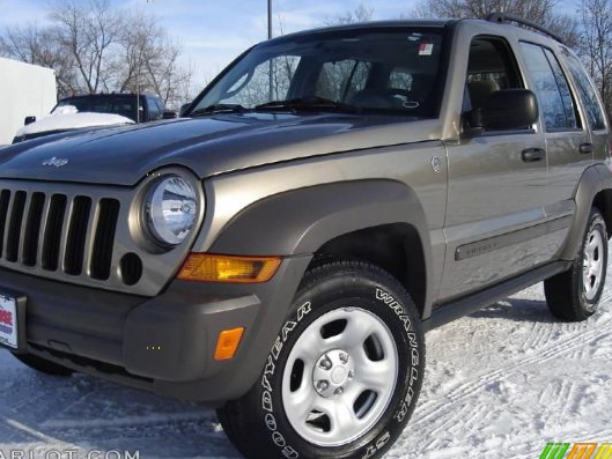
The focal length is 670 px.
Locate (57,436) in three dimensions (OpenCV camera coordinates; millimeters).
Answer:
(-1056, 879, 2846)

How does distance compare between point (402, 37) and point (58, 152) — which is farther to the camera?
point (402, 37)

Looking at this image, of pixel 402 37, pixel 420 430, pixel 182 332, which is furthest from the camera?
pixel 402 37

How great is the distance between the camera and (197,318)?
205 cm

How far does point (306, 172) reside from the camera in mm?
2405

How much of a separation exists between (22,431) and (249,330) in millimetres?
1385

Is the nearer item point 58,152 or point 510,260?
point 58,152

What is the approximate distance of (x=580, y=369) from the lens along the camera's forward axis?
12.1 feet

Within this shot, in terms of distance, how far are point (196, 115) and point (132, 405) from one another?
154 centimetres

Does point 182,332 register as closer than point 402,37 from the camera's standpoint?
Yes

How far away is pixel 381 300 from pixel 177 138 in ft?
3.28

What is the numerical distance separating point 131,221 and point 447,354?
2.33 metres

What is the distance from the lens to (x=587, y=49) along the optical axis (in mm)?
34944

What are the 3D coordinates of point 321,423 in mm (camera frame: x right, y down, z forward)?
(56, 733, 2559)

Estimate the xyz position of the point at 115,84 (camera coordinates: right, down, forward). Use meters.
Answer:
(-12.73, -9.64, 44.47)

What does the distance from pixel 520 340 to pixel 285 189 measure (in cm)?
247

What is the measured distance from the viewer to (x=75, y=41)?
143 ft

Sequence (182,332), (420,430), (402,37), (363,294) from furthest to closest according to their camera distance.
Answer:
(402,37), (420,430), (363,294), (182,332)

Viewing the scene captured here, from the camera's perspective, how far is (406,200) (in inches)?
106

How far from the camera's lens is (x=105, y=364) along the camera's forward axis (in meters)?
2.33

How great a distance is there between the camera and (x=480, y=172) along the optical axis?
322 cm

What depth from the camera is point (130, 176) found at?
2.29 meters

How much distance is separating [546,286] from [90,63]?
45167 millimetres
